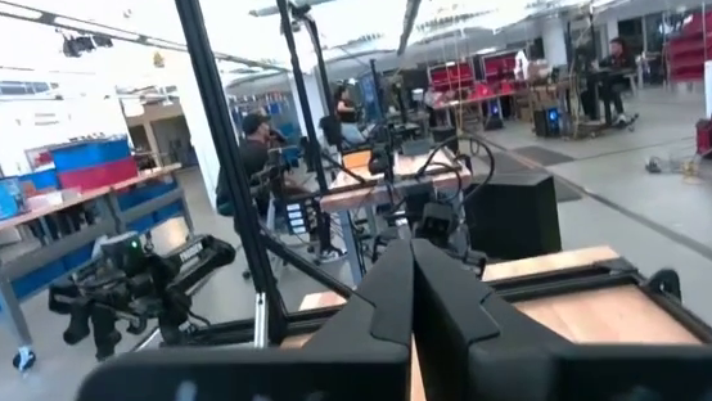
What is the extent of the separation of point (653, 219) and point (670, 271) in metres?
2.81

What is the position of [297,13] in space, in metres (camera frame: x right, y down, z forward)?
(-0.327, -1.052, 2.316)

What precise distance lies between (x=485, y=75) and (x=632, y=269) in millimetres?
5364

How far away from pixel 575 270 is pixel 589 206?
312.1 cm

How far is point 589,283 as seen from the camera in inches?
31.54

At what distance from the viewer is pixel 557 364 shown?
3.8cm

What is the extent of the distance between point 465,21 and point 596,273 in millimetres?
5144

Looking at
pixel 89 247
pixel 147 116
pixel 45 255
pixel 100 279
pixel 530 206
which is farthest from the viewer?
pixel 147 116

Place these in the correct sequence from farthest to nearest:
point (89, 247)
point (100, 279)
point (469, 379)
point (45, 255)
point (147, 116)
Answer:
point (147, 116) > point (89, 247) > point (45, 255) > point (100, 279) > point (469, 379)

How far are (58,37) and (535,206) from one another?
5353 millimetres

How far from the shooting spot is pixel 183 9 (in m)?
0.76

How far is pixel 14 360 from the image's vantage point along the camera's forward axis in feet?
9.77

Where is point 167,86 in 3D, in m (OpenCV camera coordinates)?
(-2.340, -1.420, 5.209)

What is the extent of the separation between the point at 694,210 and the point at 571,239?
99.5 centimetres

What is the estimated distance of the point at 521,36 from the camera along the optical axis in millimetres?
5506

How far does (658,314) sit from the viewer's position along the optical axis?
0.68 metres

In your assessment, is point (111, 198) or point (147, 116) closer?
point (111, 198)

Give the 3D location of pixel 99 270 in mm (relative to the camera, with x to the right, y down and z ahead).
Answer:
(-493, 135, 819)

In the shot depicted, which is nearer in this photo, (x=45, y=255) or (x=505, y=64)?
(x=45, y=255)

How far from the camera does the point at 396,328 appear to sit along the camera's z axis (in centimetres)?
6.3

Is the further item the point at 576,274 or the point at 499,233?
the point at 499,233

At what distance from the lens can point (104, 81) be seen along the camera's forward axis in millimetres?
5109

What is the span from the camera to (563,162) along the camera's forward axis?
503.9 cm
